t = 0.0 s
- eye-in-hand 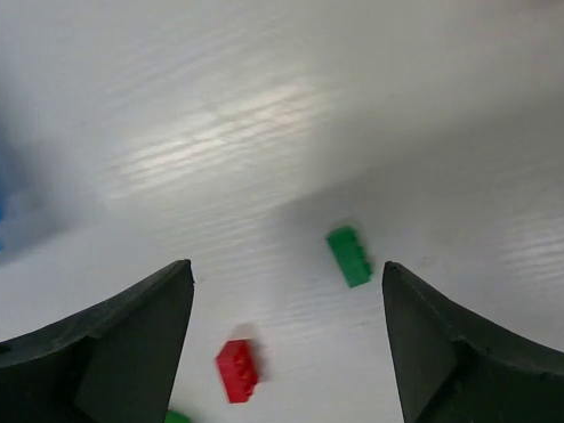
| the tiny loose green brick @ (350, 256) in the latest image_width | 12mm |
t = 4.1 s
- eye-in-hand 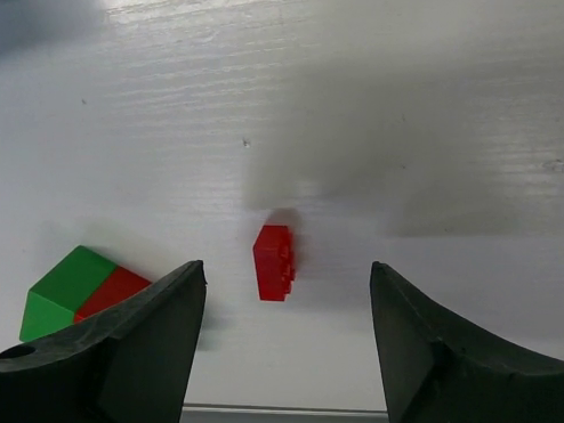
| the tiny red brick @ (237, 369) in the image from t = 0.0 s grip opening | 18mm |
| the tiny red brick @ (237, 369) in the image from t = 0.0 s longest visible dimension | 29mm |
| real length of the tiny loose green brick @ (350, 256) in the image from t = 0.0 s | 26mm |
